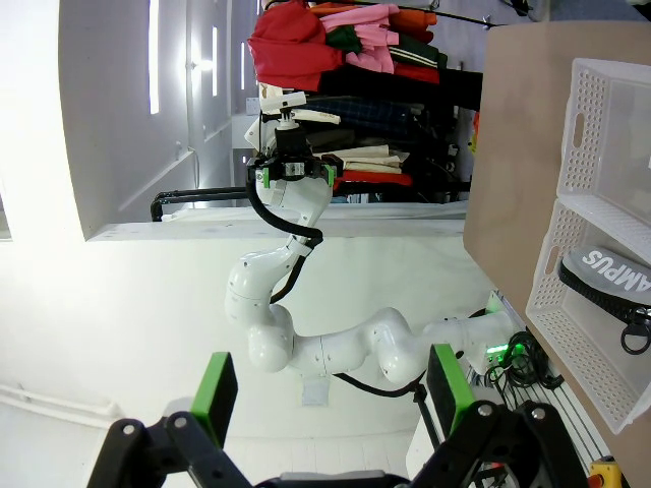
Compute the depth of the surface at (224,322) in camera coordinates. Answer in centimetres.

Approximately 207 centimeters.

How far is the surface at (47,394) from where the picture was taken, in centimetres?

I'd estimate 258 centimeters.

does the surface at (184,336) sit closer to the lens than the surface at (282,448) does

Yes

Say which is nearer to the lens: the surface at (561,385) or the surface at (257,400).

The surface at (561,385) is closer to the camera.

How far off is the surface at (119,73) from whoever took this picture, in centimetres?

I'd say 207 centimeters.

